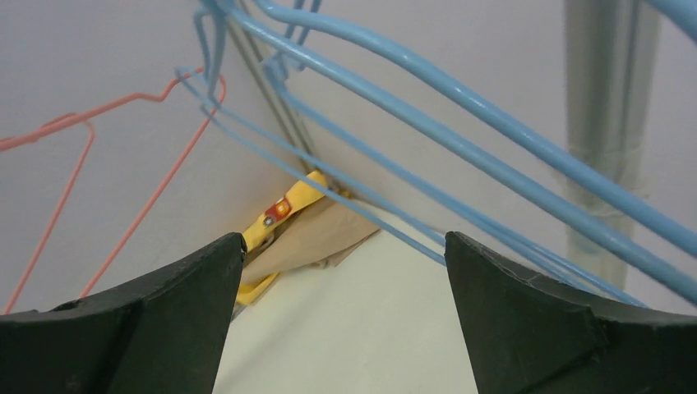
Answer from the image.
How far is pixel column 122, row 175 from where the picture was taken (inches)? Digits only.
19.7

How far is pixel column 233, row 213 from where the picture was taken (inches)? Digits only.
25.3

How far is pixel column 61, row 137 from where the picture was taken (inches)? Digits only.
17.4

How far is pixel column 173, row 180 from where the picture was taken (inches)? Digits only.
21.7

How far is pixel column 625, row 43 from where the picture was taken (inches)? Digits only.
3.1

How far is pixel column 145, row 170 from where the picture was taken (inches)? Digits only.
20.5

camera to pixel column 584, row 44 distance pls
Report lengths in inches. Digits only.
3.2

